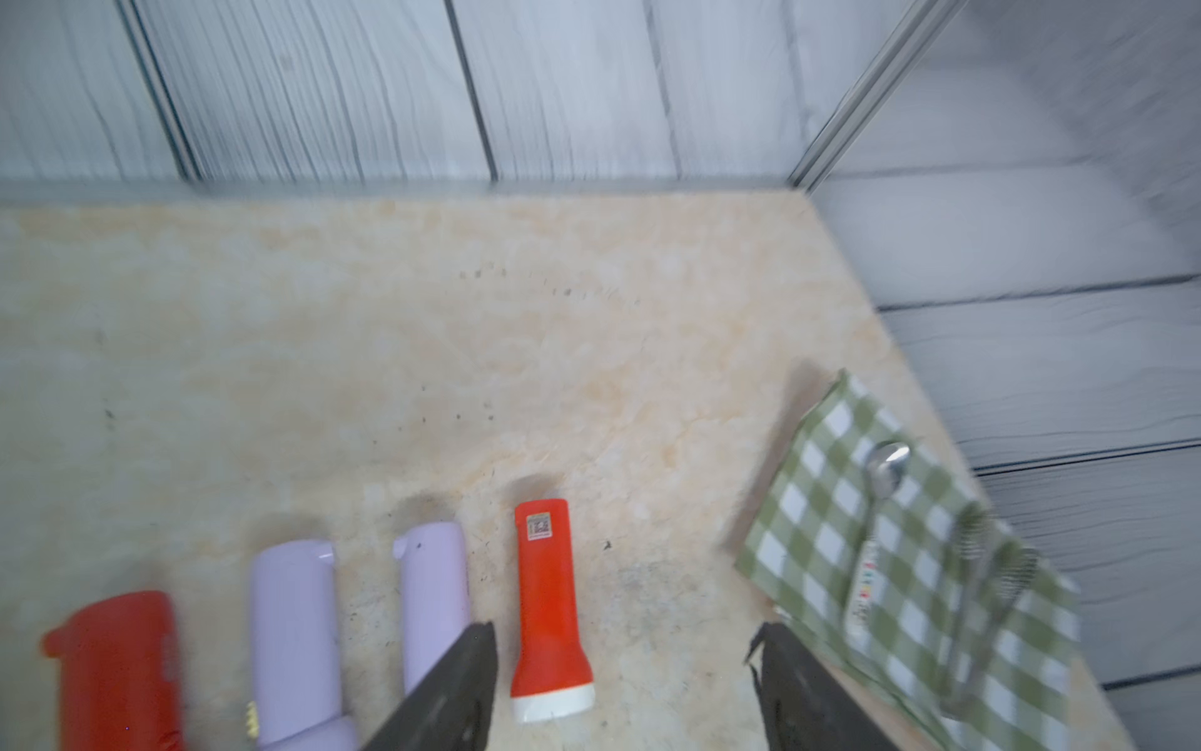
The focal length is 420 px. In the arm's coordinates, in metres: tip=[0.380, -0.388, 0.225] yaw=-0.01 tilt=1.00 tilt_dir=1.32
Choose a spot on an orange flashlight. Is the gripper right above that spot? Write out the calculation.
Orange flashlight: at (546, 598)
Going straight down, the gripper lands at: (503, 636)
Error right in the image ≈ 0.018 m
Error up in the image ≈ 0.018 m
Image right, in the arm's axes = (cos(yaw), sin(yaw)) = (cos(-0.01), sin(-0.01)) = (1.000, -0.010)
Image up, in the arm's axes = (-sin(yaw), cos(yaw)) = (0.010, 1.000)
Move = error right · image right + error up · image up = 0.018 · (1.000, -0.010) + 0.018 · (0.010, 1.000) = (0.018, 0.018) m
Goal = tip + move = (0.380, -0.388) + (0.018, 0.018) = (0.398, -0.370) m
Length of the move = √(0.018² + 0.018²) = 0.025 m
Lined up (within 0.02 m)? 0.025 ≥ 0.02, so no
